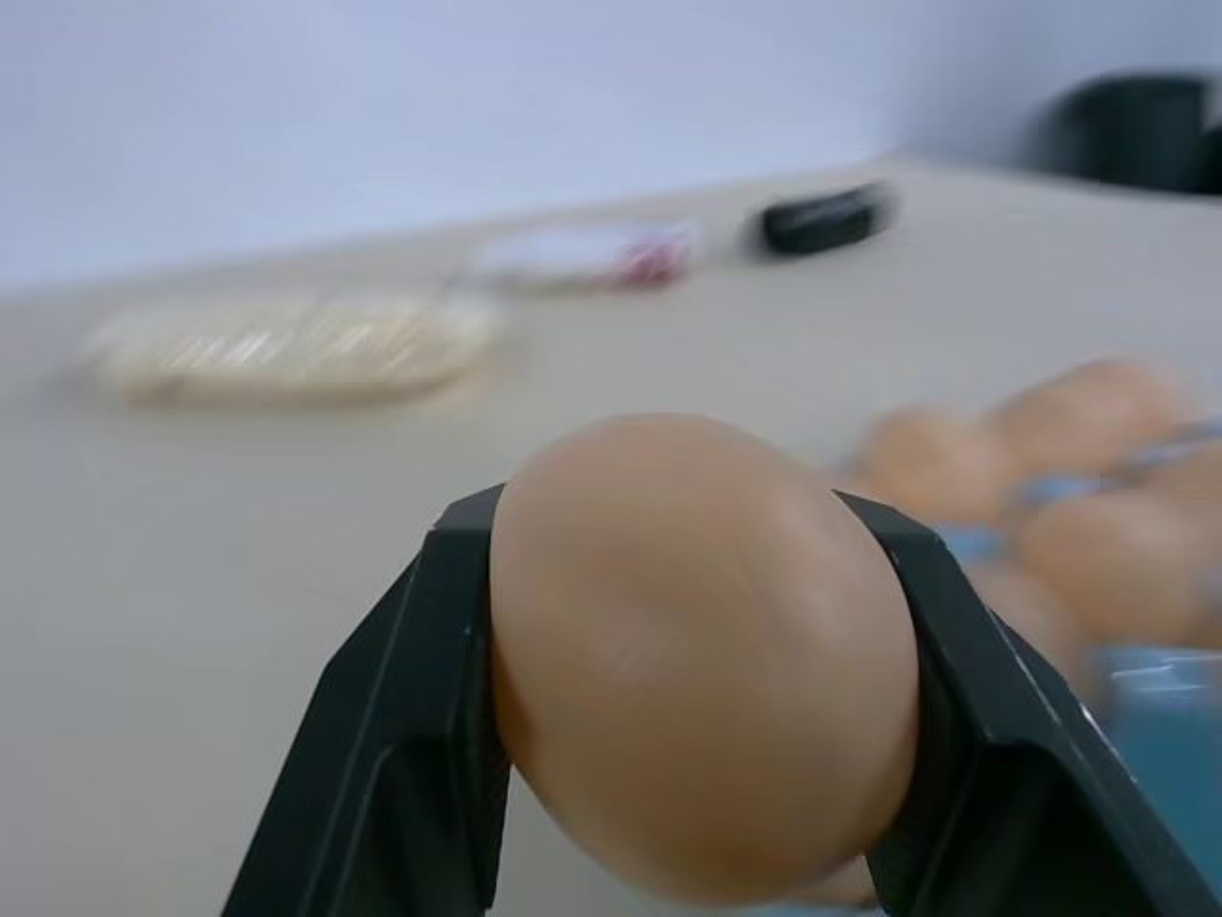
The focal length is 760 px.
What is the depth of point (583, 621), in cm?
6.2
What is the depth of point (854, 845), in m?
0.061
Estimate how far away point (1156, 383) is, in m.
0.231
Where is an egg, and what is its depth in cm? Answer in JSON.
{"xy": [707, 644], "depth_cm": 5.9}
